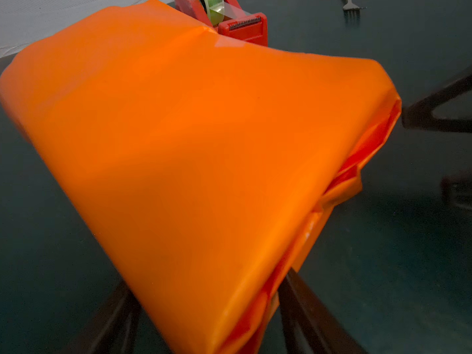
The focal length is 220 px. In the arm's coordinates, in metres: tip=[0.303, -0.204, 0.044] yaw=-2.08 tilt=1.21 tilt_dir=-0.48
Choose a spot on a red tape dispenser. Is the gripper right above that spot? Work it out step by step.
Red tape dispenser: at (205, 0)
Spot straight below the gripper: (208, 283)
Offset right in the image ≈ 0.003 m
Offset up in the image ≈ 0.245 m
Image right, in the arm's axes = (cos(yaw), sin(yaw)) = (cos(-2.08), sin(-2.08)) = (-0.487, -0.873)
Image up, in the arm's axes = (-sin(yaw), cos(yaw)) = (0.873, -0.487)
Move = offset right · image right + offset up · image up = 0.003 · (-0.487, -0.873) + 0.245 · (0.873, -0.487) = (0.212, -0.122) m
Target = tip + move = (0.303, -0.204) + (0.212, -0.122) = (0.515, -0.326) m
Length of the move = √(0.212² + (-0.122)²) = 0.245 m
Lined up (within 0.02 m)? 0.245 ≥ 0.02, so no
